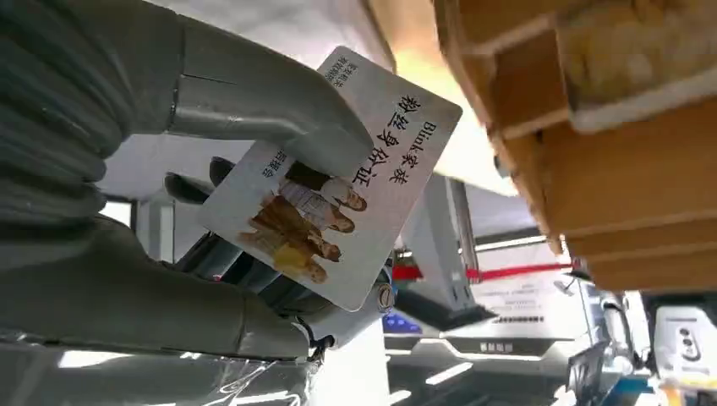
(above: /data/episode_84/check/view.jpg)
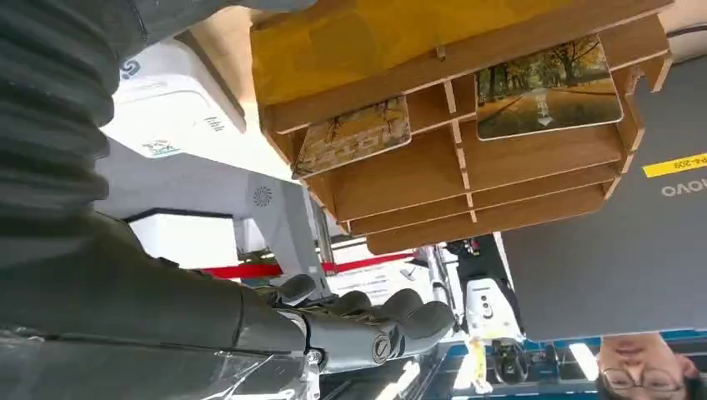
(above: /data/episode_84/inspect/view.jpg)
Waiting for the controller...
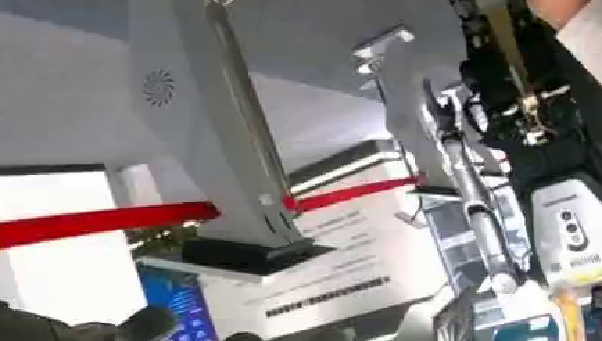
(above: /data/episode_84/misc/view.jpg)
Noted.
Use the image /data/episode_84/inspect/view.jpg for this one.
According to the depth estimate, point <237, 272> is 52 inches from the camera.
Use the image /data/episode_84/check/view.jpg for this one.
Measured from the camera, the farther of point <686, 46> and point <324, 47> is point <324, 47>.
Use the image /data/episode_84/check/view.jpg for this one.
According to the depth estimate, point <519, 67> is 5 inches from the camera.
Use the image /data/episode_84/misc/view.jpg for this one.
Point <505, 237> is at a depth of 85 inches.
